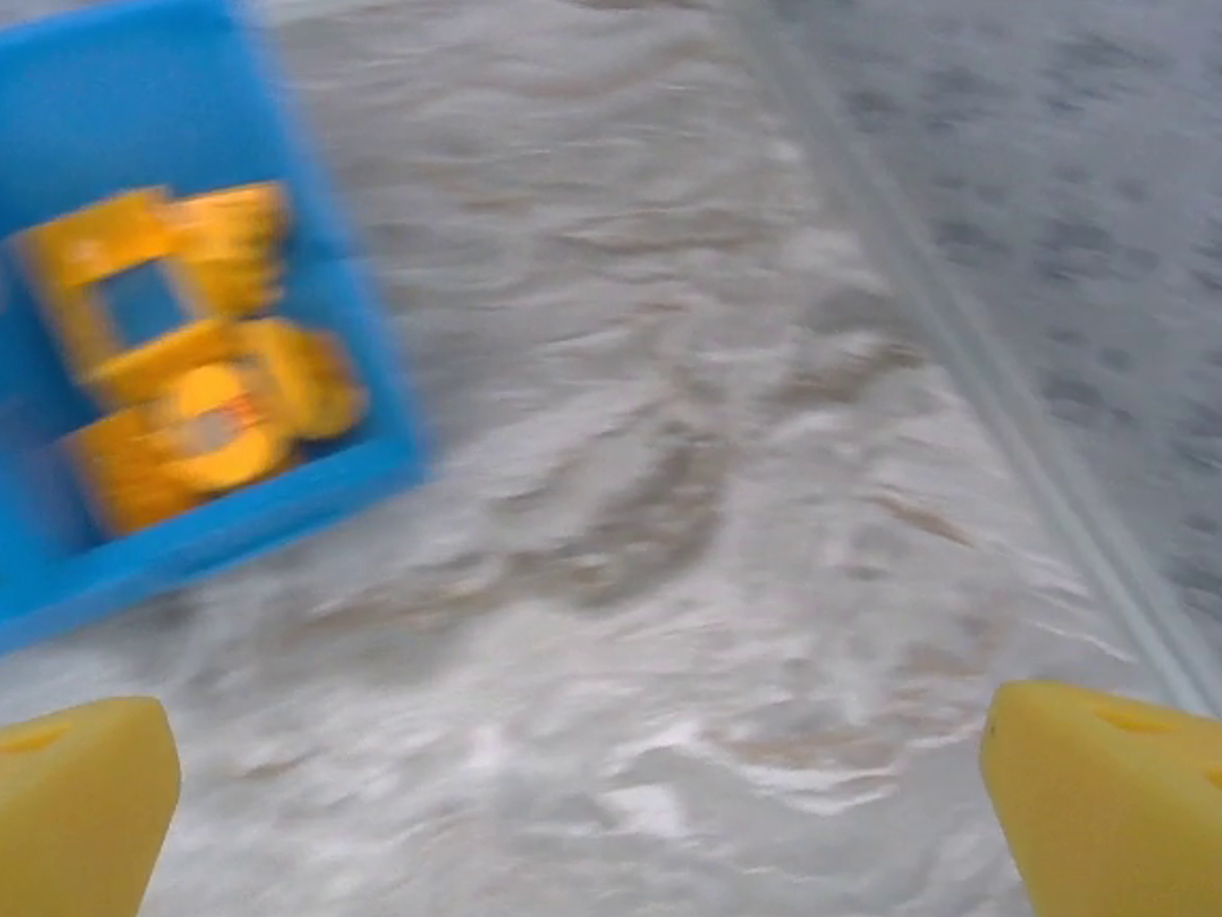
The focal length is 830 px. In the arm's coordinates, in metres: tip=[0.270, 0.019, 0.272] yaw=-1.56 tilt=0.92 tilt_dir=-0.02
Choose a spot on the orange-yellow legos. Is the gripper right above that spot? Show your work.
Orange-yellow legos: pixel (187, 365)
Spot straight below the gripper: (557, 813)
Gap right in the image: about -0.167 m
Gap up in the image: about 0.186 m
Image right, in the arm's axes = (cos(yaw), sin(yaw)) = (cos(-1.56), sin(-1.56)) = (0.011, -1.000)
Image up, in the arm's axes = (-sin(yaw), cos(yaw)) = (1.000, 0.011)
Move = gap right * image right + gap up * image up = -0.167 * (0.011, -1.000) + 0.186 * (1.000, 0.011) = (0.184, 0.169) m
Goal = tip + move = (0.270, 0.019) + (0.184, 0.169) = (0.454, 0.188) m
Distance to move = sqrt(0.184^2 + 0.169^2) = 0.250 m
Lined up (within 0.02 m)? 0.250 >= 0.02, so no
